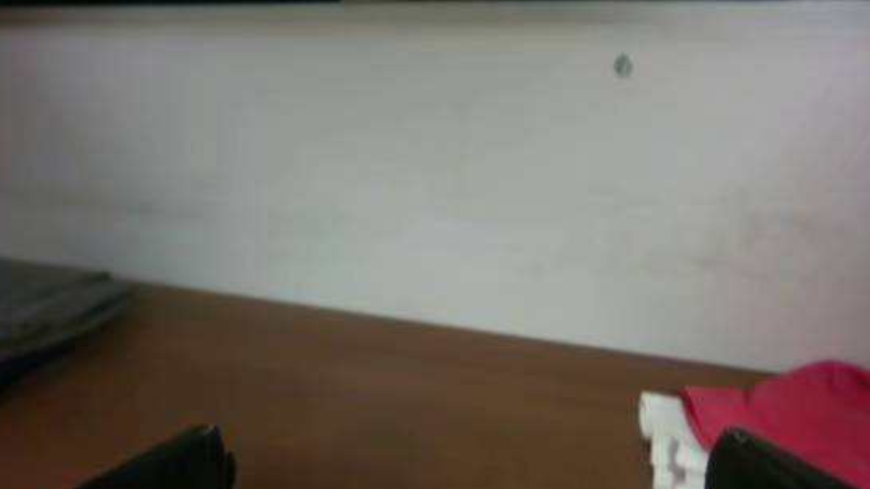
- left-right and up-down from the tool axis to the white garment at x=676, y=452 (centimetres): right: 18.9, then down: 28.4
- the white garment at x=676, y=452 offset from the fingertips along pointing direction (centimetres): 28.8
